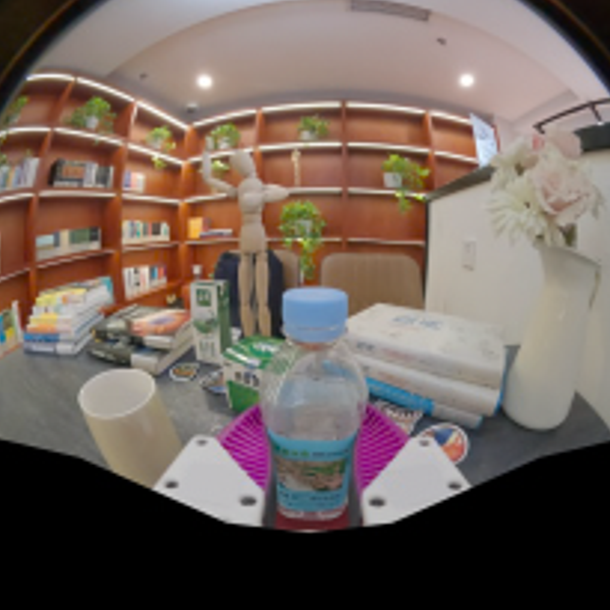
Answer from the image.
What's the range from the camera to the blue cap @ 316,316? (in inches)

Maybe 4.2 in.

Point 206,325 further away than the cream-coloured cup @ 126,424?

yes

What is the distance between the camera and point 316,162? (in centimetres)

Looks like 212.3 cm.

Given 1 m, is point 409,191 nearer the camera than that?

no

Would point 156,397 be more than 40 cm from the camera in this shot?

no

